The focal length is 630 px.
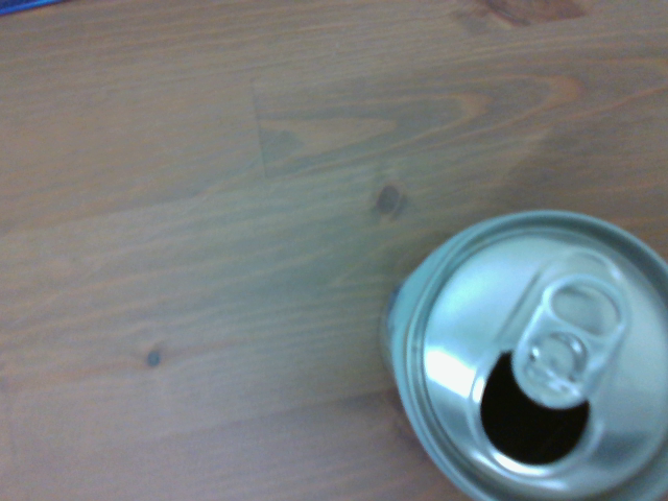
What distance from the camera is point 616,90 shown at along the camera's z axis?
26.3 cm

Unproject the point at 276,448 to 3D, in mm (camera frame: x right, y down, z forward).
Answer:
(-23, 80, 249)

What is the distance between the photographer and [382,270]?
0.842ft

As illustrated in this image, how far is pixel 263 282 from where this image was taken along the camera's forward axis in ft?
0.844

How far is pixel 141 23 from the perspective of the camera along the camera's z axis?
0.891 feet

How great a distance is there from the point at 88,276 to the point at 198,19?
0.117 meters

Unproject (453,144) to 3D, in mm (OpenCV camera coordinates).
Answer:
(49, -42, 262)

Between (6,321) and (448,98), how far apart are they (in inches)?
7.95

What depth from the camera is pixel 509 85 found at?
0.265 m

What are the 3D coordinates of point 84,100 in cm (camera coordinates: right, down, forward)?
(-10.5, -6.1, 26.8)

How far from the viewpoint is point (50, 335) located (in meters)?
0.257

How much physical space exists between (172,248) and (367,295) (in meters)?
0.082

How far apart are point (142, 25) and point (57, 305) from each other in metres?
0.122

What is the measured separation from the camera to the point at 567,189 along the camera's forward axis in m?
0.259

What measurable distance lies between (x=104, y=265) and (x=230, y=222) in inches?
2.11

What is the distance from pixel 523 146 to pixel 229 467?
174mm

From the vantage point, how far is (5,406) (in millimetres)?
254

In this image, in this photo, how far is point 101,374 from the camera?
10.01 inches
